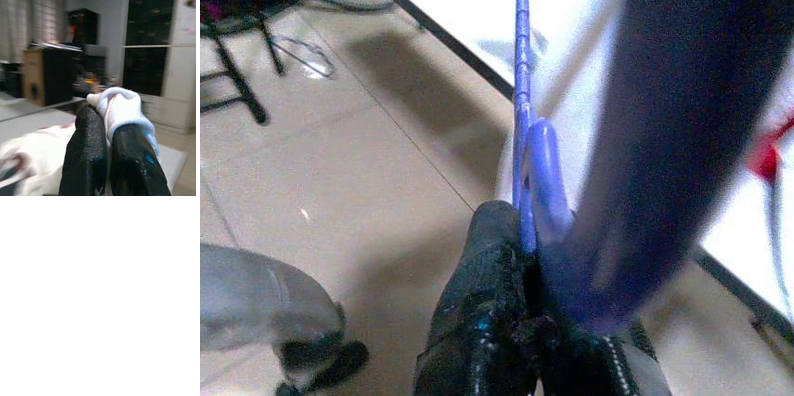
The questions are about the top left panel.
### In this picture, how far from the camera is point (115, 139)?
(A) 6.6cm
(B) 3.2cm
(A)

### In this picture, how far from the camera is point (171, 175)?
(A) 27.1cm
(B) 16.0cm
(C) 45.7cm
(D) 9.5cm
(C)

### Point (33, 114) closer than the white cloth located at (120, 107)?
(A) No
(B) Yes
(A)

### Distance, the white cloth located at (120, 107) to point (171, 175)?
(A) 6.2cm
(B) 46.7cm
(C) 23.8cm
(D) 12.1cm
(B)

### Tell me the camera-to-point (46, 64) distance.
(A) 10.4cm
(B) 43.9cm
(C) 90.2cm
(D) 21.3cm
(C)

